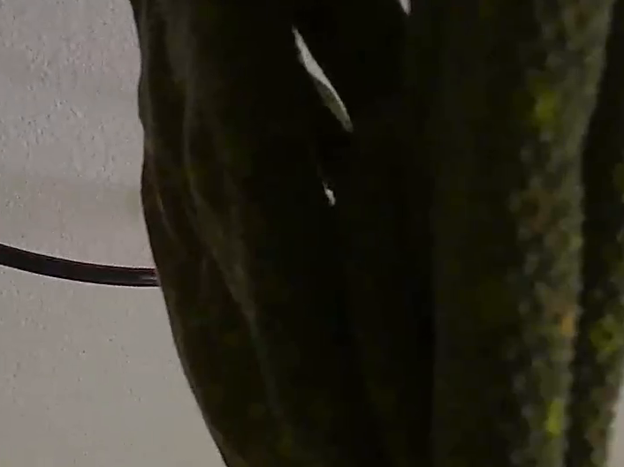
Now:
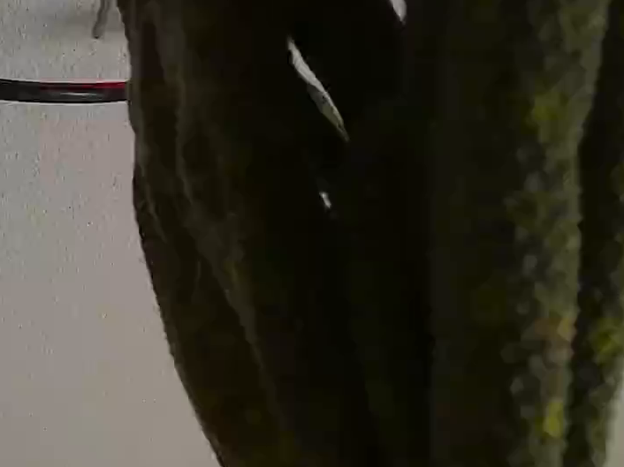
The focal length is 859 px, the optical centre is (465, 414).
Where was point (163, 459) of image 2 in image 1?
out of view
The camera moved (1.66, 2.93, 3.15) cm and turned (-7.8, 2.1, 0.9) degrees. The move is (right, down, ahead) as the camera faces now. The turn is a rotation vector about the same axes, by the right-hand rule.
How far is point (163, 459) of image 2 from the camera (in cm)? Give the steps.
Same point in image 1: out of view, so can't triangulate
Depth ~ 104.0 cm
